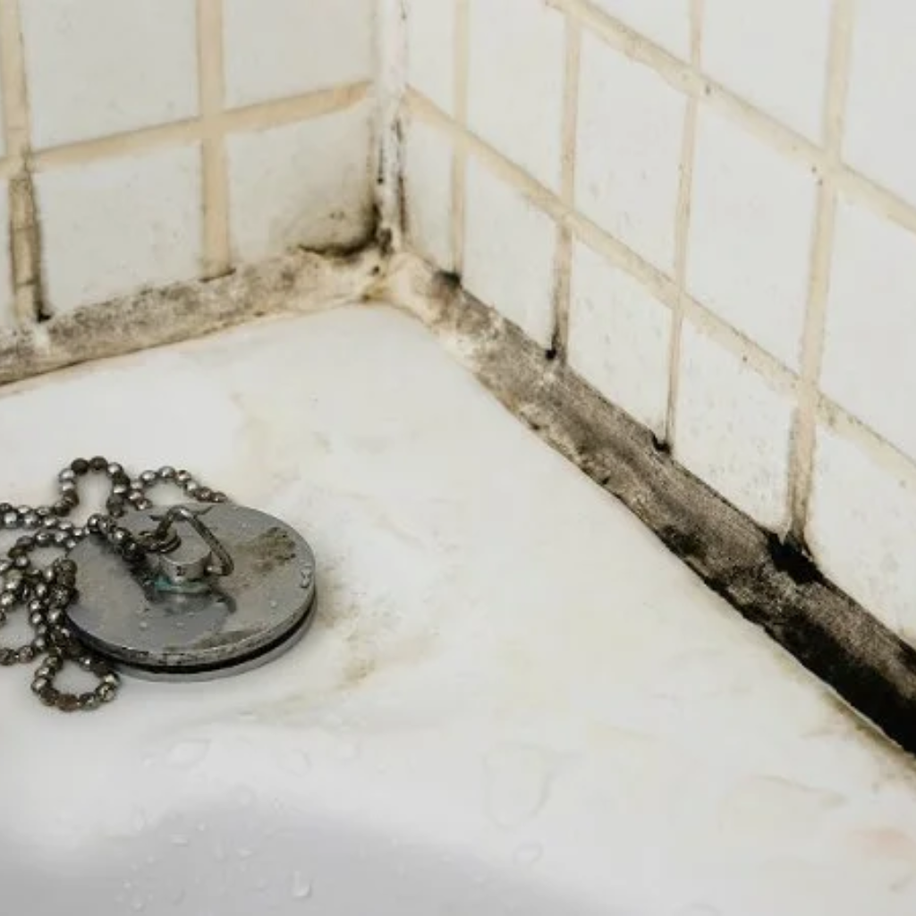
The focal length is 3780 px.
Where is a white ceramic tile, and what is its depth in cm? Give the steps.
Pixel: (751, 235)
Edge pixels: (727, 122), (786, 364)
Size in pixels = √((786 - 727)² + (364 - 122)²) = 249 px
Physical size ≈ 5.2 cm
Depth = focal length · physical size / size in pixels = 3780 · 5.2 / 249 = 78.9 cm
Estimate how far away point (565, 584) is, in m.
0.83
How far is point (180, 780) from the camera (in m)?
0.78
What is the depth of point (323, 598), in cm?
83.1
